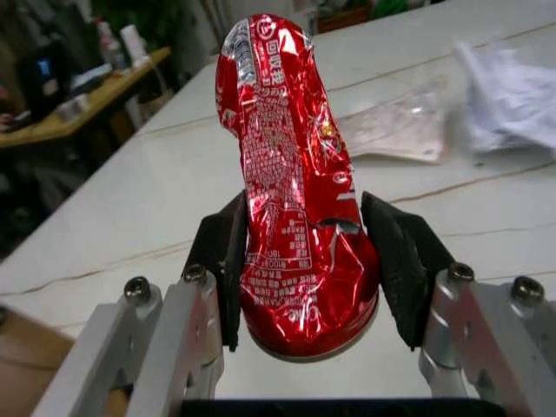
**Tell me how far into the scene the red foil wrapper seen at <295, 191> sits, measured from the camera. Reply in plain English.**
From the viewpoint of this photo, the red foil wrapper seen at <295, 191> is 4.5 inches away.

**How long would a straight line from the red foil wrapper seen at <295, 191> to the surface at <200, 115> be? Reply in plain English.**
Measured in 3D, the distance from the red foil wrapper seen at <295, 191> to the surface at <200, 115> is 24.2 inches.

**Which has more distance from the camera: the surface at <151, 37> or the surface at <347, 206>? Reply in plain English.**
Between the surface at <151, 37> and the surface at <347, 206>, the one that lies farther from the camera is the surface at <151, 37>.

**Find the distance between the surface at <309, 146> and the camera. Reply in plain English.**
The range from the camera to the surface at <309, 146> is 4.7 inches.

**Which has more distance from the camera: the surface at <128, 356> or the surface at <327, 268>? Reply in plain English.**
Of the surface at <327, 268> and the surface at <128, 356>, the more distant from the viewpoint is the surface at <327, 268>.

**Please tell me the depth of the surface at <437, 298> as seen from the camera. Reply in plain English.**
From the lens, the surface at <437, 298> is about 3.2 inches away.

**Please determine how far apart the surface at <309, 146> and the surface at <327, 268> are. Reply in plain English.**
The direct distance between the surface at <309, 146> and the surface at <327, 268> works out to 1.6 inches.

